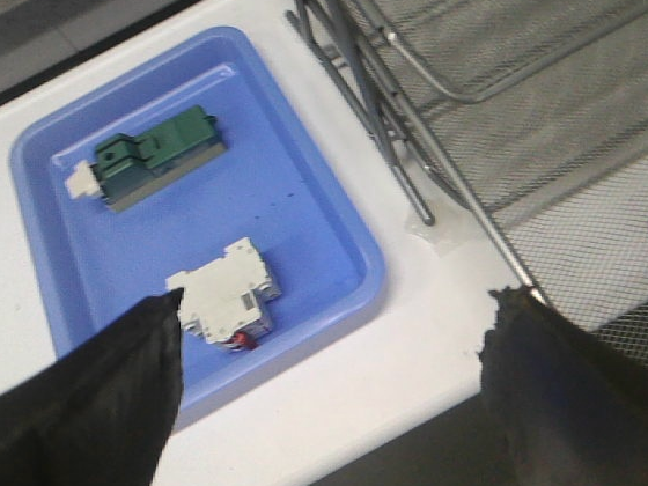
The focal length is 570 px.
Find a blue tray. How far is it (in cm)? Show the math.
Pixel: (271, 191)
Endpoints: (46, 311), (319, 154)
Apparent size = sqrt((319 - 46)**2 + (311 - 154)**2) = 315 px
True size ~ 25.4 cm
Depth = focal length * true size / apparent size = 570 * 25.4 / 315 = 46.0 cm
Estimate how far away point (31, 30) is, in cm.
56.9
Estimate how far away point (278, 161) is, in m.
0.51
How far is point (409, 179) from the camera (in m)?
0.46
